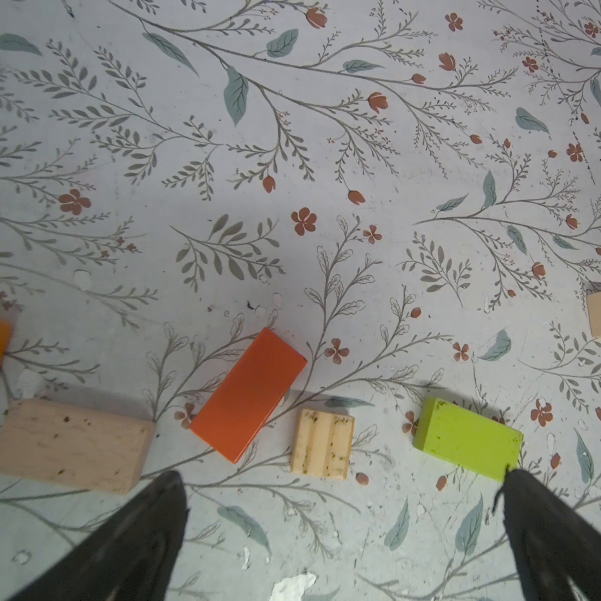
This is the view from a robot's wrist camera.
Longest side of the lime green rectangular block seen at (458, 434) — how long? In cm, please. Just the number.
6.4
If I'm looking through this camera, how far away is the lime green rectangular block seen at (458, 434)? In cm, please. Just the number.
19.7
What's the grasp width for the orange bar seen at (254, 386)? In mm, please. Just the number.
29
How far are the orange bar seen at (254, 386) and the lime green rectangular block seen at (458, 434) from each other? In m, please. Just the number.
0.119
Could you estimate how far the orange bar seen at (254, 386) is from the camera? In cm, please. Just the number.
17.8
